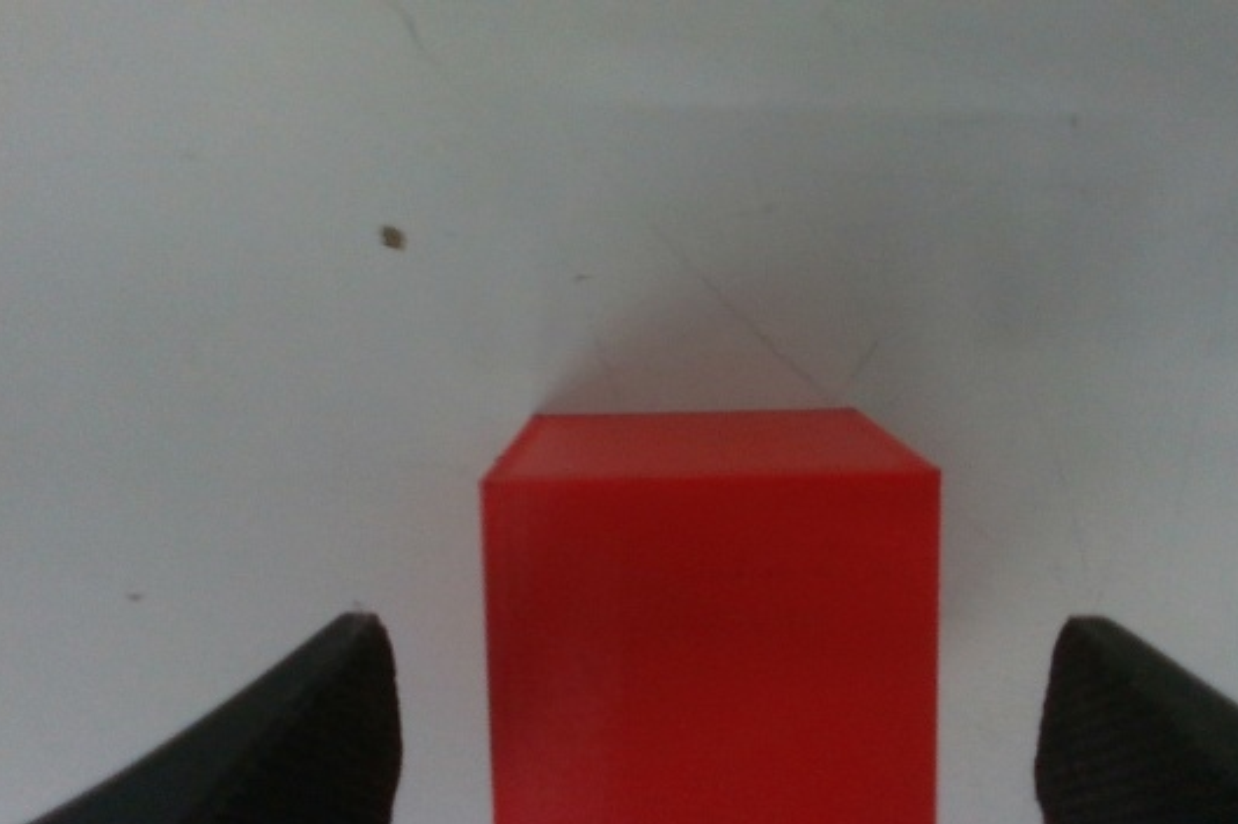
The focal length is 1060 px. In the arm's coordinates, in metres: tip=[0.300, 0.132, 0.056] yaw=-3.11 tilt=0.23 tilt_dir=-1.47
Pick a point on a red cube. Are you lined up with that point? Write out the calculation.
Red cube: at (707, 619)
Going straight down, the gripper lands at: (719, 699)
Error right in the picture ≈ -0.002 m
Error up in the picture ≈ 0.009 m
Picture right, in the arm's axes = (cos(yaw), sin(yaw)) = (cos(-3.11), sin(-3.11)) = (-1.000, -0.032)
Picture up, in the arm's axes = (-sin(yaw), cos(yaw)) = (0.032, -1.000)
Move = error right × picture right + error up × picture up = -0.002 × (-1.000, -0.032) + 0.009 × (0.032, -1.000) = (0.002, -0.009) m
Target = tip + move = (0.300, 0.132) + (0.002, -0.009) = (0.302, 0.123) m
Length of the move = √(0.002² + (-0.009)²) = 0.009 m
Lined up (within 0.02 m)? 0.009 < 0.02, so yes
